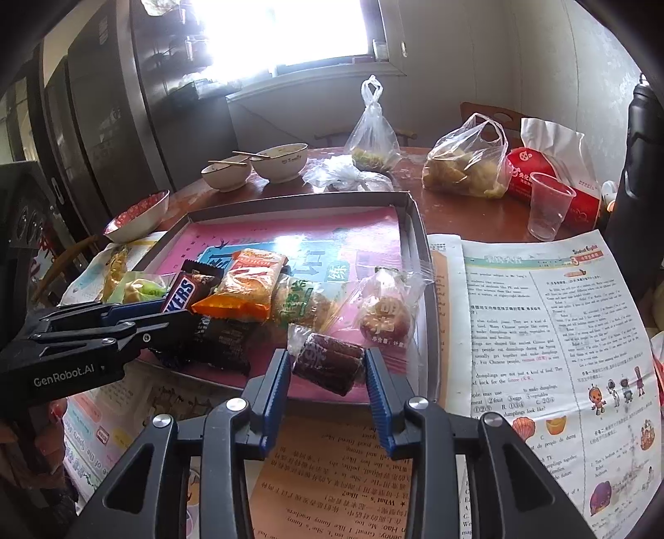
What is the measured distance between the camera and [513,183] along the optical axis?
295 mm

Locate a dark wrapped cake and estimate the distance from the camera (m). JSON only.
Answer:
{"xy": [330, 362], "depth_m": 0.112}

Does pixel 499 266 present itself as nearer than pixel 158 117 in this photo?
Yes

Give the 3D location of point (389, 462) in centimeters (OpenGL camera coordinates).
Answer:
(3.3, -9.7, -11.6)

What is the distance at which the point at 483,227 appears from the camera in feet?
0.872

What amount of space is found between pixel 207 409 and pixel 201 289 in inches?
3.43

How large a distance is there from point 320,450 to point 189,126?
121.0 cm

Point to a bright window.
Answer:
[286, 33]

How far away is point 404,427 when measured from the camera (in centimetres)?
7.2

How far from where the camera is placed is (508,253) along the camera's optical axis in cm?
22.2

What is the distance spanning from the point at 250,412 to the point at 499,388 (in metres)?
0.152

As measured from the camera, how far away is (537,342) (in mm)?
148

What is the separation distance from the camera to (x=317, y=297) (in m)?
0.153

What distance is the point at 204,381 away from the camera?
0.128 metres

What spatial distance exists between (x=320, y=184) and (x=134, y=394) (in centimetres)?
35.9

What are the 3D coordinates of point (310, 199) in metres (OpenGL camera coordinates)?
(-0.023, 0.106, -0.285)

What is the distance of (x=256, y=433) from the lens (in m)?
0.069

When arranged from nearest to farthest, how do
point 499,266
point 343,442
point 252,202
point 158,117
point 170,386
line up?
point 343,442
point 170,386
point 499,266
point 252,202
point 158,117
